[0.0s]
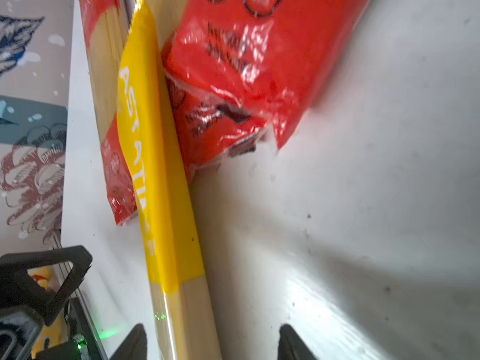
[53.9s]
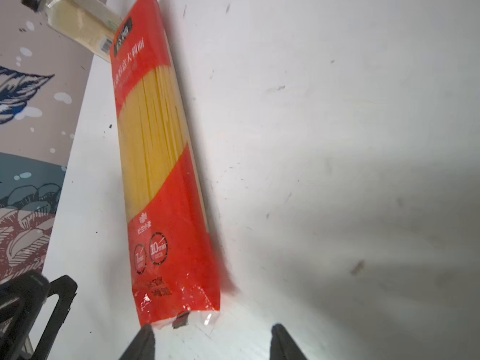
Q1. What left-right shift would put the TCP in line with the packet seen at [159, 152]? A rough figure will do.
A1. Left by 39 mm.

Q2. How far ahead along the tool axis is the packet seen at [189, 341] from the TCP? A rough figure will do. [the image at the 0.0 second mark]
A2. 23 mm.

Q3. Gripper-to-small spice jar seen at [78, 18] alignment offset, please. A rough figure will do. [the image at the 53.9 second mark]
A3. Left by 147 mm / up by 132 mm.

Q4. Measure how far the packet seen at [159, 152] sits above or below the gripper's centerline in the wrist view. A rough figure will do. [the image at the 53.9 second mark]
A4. Up by 32 mm.

